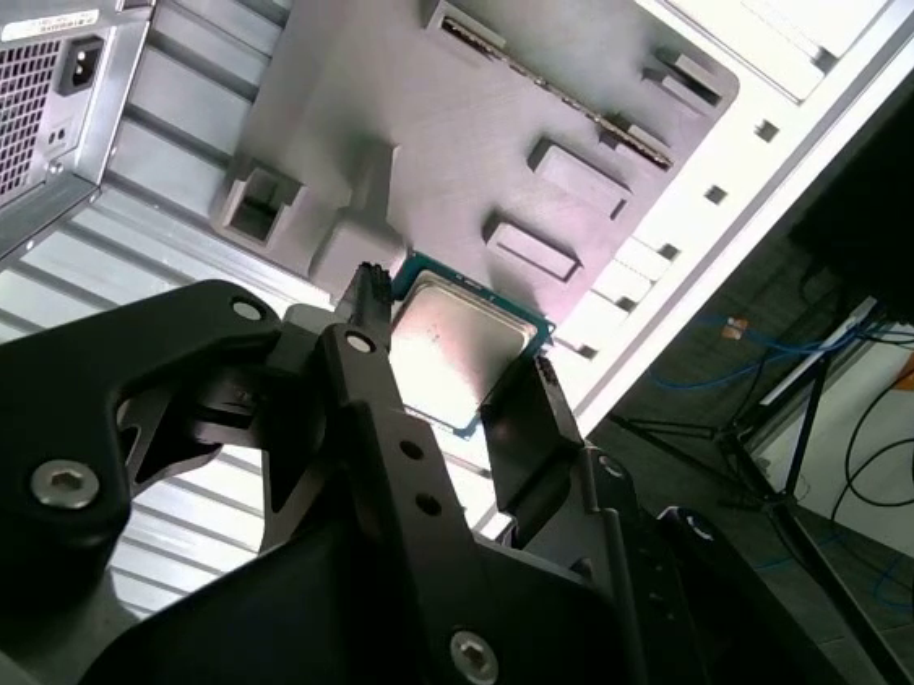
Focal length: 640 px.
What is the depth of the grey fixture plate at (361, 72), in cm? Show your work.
Physical size ~ 22.9 cm
Edge pixels: (256, 100), (675, 175)
Apparent size = sqrt((675 - 256)**2 + (175 - 100)**2) = 426 px
Depth = focal length * physical size / apparent size = 640 * 22.9 / 426 = 34.4 cm
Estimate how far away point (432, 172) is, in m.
0.35
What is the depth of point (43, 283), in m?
0.39
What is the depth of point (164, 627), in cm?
6.1
